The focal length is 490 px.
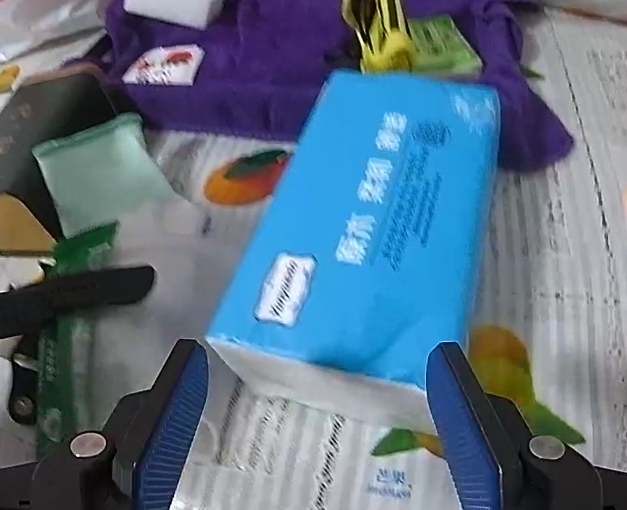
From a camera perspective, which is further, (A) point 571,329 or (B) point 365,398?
(A) point 571,329

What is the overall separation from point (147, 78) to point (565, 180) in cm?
30.9

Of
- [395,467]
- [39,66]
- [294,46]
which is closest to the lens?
[395,467]

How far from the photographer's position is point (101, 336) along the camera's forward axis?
0.691 ft

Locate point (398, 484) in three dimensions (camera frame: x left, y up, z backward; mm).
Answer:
(-33, -91, -177)

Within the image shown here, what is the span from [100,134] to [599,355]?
0.941 feet

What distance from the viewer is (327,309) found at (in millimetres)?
163

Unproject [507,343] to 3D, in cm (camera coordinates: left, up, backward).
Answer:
(-8.6, -4.0, -20.3)

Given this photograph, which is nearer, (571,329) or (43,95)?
(571,329)

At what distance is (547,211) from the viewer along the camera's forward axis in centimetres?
23.7

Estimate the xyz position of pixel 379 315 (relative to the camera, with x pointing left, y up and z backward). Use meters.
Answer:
(-0.022, -0.020, -0.159)

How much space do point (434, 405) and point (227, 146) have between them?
0.237m

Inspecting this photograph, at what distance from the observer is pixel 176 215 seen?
0.863 ft

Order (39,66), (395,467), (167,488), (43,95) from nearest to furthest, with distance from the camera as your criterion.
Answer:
(167,488)
(395,467)
(43,95)
(39,66)

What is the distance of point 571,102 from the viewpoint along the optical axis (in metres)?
0.279

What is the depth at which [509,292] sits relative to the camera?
21.6 centimetres

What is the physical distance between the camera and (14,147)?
0.249m

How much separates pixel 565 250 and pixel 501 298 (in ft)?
0.148

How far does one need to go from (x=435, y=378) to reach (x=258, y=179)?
197mm

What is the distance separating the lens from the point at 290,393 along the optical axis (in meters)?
0.192

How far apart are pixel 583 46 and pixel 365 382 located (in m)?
0.323

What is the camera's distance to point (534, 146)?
0.254 m

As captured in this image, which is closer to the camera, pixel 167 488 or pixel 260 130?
pixel 167 488
